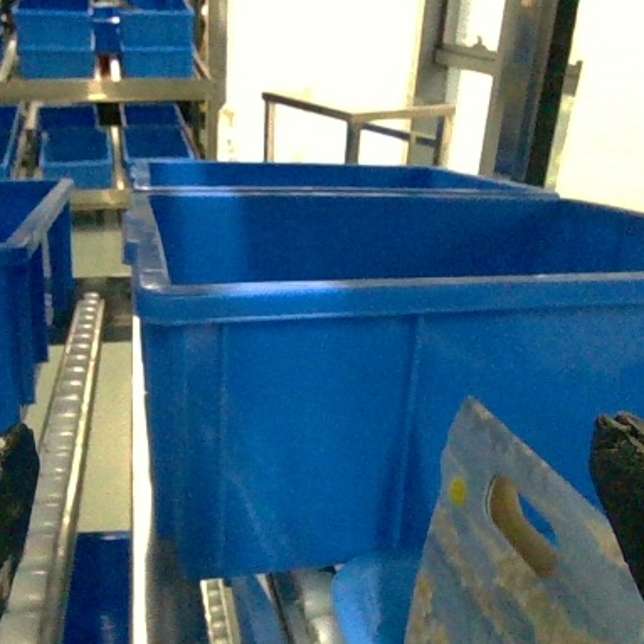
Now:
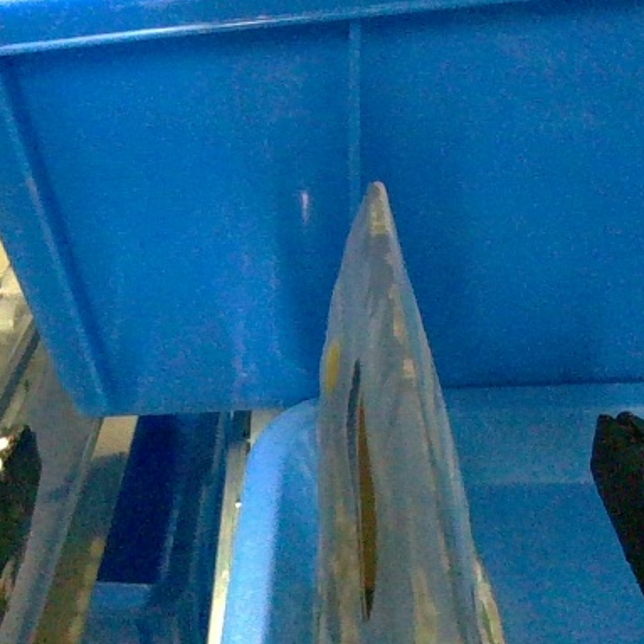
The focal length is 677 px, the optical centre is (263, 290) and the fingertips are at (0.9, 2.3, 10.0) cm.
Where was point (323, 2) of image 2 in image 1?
[408, 305]
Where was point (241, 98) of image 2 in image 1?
[350, 351]
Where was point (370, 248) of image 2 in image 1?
[485, 424]
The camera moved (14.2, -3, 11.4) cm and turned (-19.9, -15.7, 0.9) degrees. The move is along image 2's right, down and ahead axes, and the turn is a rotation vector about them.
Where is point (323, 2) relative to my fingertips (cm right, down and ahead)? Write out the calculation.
Match in image 1: (408, 305)
Lens distortion: small
With the camera's turn undone = (408, 305) rotated by (19.9, 15.7, -0.9) degrees = (636, 44)
Disparity in x = 636 − 323 = 313 px
Pixels from centre = 636 − 263 = 373 px
Depth = (focal length × move right − pixels from centre × move ahead) / disparity = (677 × 14.2 − 373 × 11.4) / 313 = (9613.4 − 4252.2) / 313 = 5361.2 / 313 = 17.1 cm
Right of the camera = (x − centre x) × depth / focal length = (323 − 263) × 17.1 / 677 = 1.5 cm
Down from the camera = (y − centre y) × depth / focal length = (2 − 290) × 17.1 / 677 = -7.3 cm
Offset = (right, down, depth) − fingertips = (1.5, -7.3, 17.1) − (0.9, 2.3, 10.0) = (0.6, -9.6, 7.1) cm
Would the fingertips close on that exact spot? no
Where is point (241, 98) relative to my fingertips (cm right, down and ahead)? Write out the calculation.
Match in image 1: (350, 351)
Lens distortion: small
With the camera's turn undone = (350, 351) rotated by (19.9, 15.7, -0.9) degrees = (558, 102)
Disparity in x = 558 − 241 = 317 px
Pixels from centre = 558 − 263 = 295 px
Depth = (focal length × move right − pixels from centre × move ahead) / disparity = (677 × 14.2 − 295 × 11.4) / 317 = (9613.4 − 3363) / 317 = 6250.4 / 317 = 19.7 cm
Right of the camera = (x − centre x) × depth / focal length = (241 − 263) × 19.7 / 677 = -0.6 cm
Down from the camera = (y − centre y) × depth / focal length = (98 − 290) × 19.7 / 677 = -5.6 cm
Offset = (right, down, depth) − fingertips = (-0.6, -5.6, 19.7) − (0.9, 2.3, 10.0) = (-1.5, -7.9, 9.7) cm
Would the fingertips close on that exact spot? no
